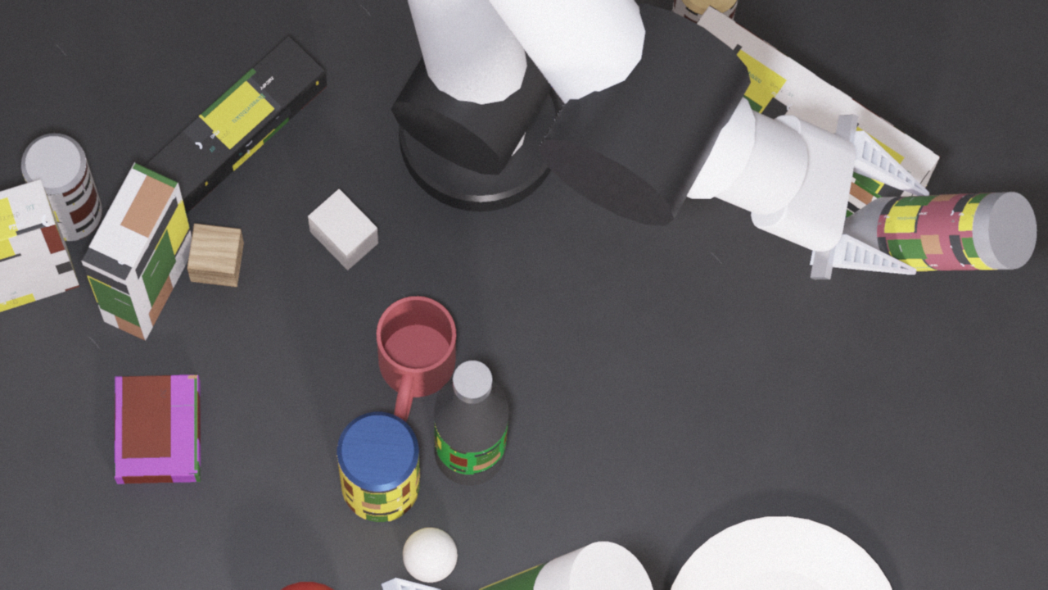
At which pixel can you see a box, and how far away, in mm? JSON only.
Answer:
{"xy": [138, 251], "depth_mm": 2456}

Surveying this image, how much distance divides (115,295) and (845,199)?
0.63m

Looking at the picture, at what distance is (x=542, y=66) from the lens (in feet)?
6.96

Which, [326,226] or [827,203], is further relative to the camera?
[326,226]

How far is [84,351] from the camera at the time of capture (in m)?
2.61

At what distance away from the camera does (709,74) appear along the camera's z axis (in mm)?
2109

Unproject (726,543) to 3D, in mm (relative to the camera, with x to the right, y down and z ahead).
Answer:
(169, 207, 2563)

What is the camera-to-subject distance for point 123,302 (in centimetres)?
252.3

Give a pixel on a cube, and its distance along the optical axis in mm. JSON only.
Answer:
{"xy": [215, 255], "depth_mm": 2599}

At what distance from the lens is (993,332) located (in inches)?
103.88

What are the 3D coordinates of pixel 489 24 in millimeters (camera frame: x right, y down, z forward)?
(-27, -209, 2366)

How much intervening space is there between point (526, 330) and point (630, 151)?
0.56 m

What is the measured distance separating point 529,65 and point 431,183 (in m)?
0.17

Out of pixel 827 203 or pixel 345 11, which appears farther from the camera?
pixel 345 11

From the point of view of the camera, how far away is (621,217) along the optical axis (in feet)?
8.73

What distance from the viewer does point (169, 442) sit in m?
2.57

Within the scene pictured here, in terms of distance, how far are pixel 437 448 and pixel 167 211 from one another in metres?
0.30

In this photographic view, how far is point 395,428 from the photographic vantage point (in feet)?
8.12

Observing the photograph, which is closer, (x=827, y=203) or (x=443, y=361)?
(x=827, y=203)
